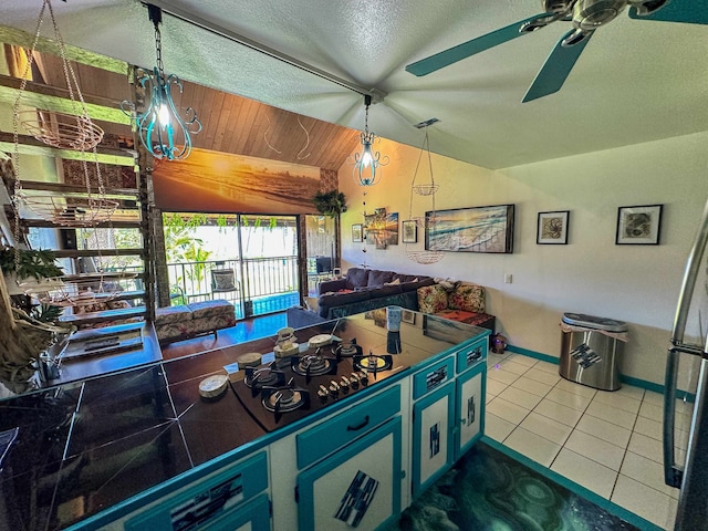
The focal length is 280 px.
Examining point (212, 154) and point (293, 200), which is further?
point (293, 200)

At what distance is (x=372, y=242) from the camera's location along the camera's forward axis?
19.2 ft

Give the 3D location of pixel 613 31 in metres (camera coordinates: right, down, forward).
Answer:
(1.11, -1.00, 1.18)

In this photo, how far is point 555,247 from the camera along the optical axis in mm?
3299

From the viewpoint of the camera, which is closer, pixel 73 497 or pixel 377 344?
pixel 73 497

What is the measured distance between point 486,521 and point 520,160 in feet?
11.3

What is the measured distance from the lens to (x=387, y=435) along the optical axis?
133 centimetres

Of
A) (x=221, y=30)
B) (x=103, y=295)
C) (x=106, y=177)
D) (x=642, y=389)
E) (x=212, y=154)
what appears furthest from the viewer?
(x=212, y=154)

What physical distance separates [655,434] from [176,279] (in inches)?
263

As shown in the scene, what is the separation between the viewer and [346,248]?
668cm

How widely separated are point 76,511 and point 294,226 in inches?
237

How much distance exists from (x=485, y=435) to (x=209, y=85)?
316cm

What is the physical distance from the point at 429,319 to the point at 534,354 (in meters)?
2.22

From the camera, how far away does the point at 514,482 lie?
5.84 ft

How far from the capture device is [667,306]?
8.66 feet

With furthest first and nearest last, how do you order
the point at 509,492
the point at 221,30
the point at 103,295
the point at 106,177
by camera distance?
the point at 106,177 → the point at 509,492 → the point at 103,295 → the point at 221,30

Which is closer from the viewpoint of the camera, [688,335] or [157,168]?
[688,335]

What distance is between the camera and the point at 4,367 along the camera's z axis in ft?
3.23

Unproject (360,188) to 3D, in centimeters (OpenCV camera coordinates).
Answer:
(13, -170, 611)

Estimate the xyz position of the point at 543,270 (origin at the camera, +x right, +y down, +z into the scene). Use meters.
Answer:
(2.35, 0.06, 3.42)

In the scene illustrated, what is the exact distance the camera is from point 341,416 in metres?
1.14

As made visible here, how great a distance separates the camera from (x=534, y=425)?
2.31 m

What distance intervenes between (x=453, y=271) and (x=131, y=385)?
4.10m
